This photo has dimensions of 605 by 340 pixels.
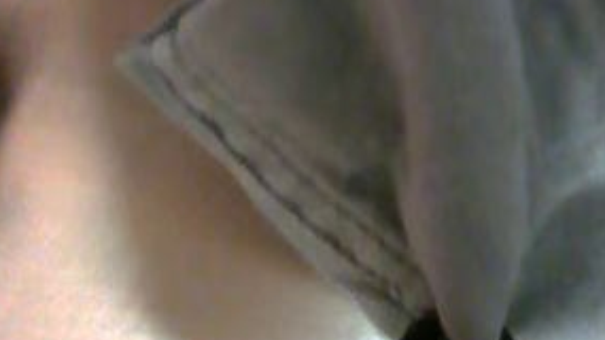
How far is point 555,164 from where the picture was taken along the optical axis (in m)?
0.096

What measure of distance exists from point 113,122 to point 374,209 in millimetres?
37

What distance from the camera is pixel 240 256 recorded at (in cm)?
10.1

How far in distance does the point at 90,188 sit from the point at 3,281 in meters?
0.019

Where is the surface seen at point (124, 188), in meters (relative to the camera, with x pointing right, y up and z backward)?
(-0.022, -0.002, -0.098)

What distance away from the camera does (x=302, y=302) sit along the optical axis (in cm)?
10.3

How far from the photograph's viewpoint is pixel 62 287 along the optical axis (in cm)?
10.5

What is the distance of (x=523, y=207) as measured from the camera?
0.098m

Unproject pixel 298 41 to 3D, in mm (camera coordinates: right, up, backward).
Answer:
(0, 18, -96)

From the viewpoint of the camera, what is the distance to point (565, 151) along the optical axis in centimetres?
9.6

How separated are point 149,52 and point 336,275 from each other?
0.129 ft

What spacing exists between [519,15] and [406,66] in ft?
0.057

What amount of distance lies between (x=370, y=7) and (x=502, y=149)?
0.027m

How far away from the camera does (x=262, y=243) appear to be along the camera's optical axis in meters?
0.101

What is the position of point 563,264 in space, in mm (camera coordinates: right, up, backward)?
(39, -14, -100)

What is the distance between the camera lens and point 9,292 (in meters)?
0.106

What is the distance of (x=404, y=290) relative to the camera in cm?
10.2
